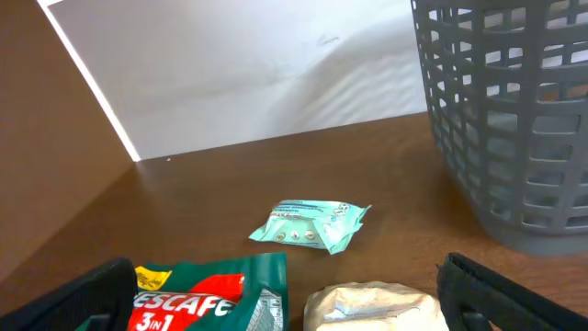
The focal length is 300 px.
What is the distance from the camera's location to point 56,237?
525mm

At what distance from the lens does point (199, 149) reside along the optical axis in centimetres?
71.0

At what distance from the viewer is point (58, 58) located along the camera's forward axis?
599 millimetres

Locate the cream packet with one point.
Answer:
(377,308)

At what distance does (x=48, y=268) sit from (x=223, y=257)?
30.1 cm

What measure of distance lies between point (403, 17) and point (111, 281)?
0.569 meters

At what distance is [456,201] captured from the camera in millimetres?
354

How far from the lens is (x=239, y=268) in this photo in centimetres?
29.2

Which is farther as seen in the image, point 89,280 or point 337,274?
point 337,274

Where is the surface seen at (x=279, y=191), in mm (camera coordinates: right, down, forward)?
(-25, 40, 469)

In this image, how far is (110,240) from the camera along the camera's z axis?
474mm

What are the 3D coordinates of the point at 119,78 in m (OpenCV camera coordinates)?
(-0.383, -0.190, 0.646)

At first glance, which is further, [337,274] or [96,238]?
[96,238]

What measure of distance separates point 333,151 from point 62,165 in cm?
52.5

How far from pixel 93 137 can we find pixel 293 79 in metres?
0.456

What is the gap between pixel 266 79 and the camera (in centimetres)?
60.0

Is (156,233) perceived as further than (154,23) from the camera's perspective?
No

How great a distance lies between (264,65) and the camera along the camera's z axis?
1.925 ft
